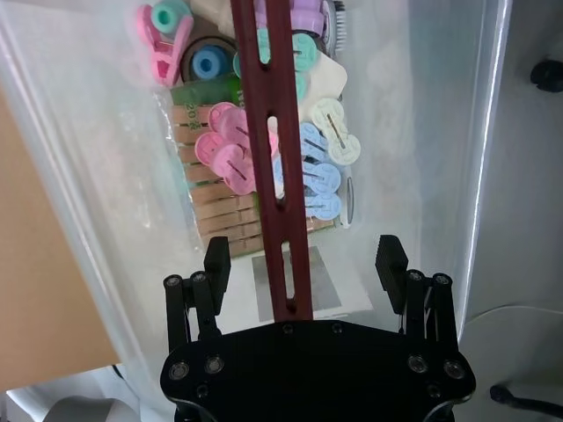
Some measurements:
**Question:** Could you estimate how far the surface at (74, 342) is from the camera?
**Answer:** Its depth is about 41.1 centimetres.

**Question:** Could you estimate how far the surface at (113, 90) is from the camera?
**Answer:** Its depth is about 27.3 centimetres.

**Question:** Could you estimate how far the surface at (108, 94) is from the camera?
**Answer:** Its depth is about 27.4 centimetres.

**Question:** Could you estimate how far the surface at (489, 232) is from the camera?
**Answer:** Its depth is about 100.0 centimetres.

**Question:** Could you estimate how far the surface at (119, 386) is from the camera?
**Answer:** Its depth is about 61.3 centimetres.

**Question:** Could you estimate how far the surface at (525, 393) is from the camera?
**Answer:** Its depth is about 139.6 centimetres.

